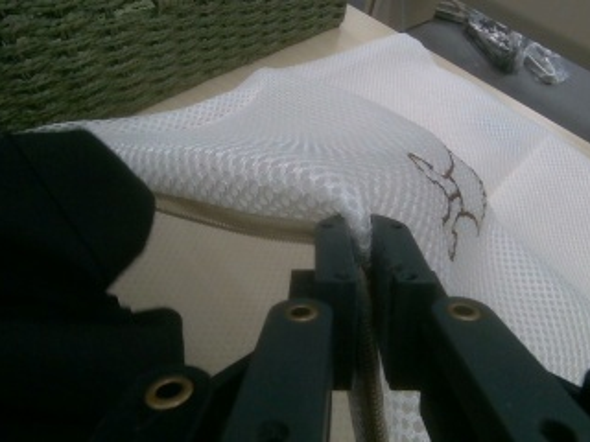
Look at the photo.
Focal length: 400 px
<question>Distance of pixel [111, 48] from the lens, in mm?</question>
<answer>262</answer>
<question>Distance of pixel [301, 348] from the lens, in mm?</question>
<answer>60</answer>
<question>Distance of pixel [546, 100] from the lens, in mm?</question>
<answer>1371</answer>
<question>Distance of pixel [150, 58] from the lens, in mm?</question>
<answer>286</answer>
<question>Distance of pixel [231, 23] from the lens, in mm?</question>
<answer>316</answer>
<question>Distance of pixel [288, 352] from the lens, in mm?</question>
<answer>60</answer>
